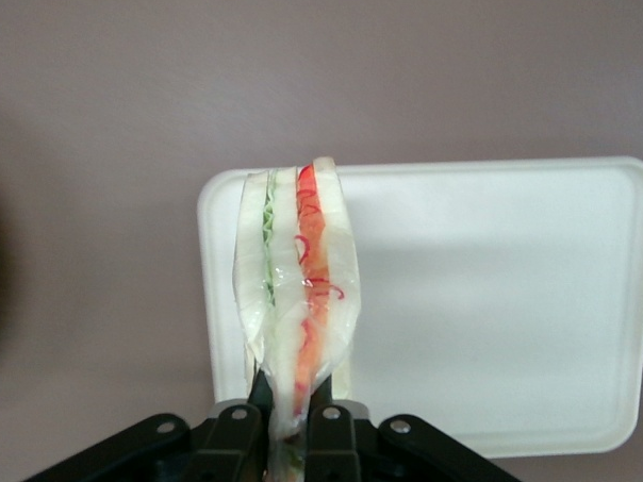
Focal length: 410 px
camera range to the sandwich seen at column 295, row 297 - 14.2cm
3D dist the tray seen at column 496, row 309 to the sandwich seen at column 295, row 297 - 27.4cm
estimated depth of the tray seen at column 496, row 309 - 35.8cm
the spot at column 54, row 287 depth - 35.5cm
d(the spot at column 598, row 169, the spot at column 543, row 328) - 14.3cm
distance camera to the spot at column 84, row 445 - 37.8cm
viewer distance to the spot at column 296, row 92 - 33.3cm
